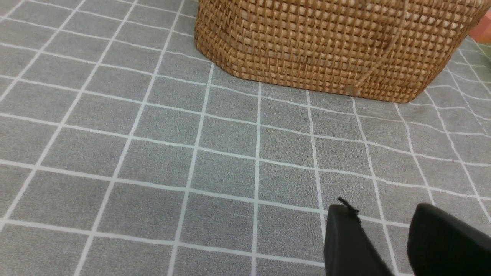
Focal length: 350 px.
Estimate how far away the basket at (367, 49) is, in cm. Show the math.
Actual size ≈ 24.0 cm
Opposite edges: (200, 51), (453, 51)
Size in pixels = 453 - 200 = 253 px
Depth = focal length · actual size / size in pixels = 350 · 24.0 / 253 = 33.2 cm
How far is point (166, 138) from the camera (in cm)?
26.3
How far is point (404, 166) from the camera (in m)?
0.301
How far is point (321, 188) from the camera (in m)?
0.263
